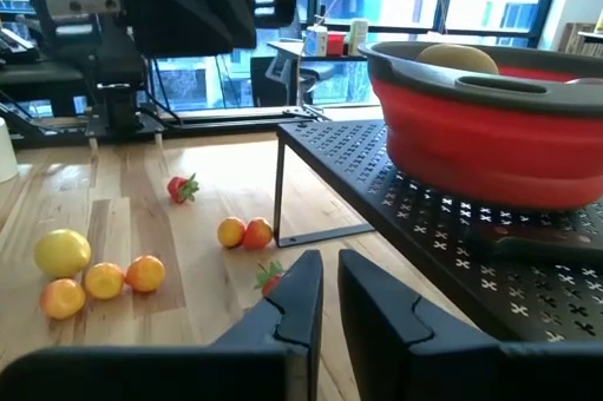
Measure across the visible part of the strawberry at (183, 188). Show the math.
Real size ≈ 3.8 cm
Edge pixels: (168, 191), (197, 186)
Apparent size = √((197 − 168)² + (191 − 186)²) = 29 px
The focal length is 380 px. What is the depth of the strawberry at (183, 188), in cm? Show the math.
Depth = focal length × real size / apparent size = 380 × 3.8 / 29 = 49.8 cm
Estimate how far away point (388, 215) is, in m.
0.214
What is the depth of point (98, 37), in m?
0.257
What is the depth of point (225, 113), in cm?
83.4
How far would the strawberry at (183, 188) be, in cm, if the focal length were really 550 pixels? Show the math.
Depth = focal length × real size / apparent size = 550 × 3.8 / 29 = 72.1 cm
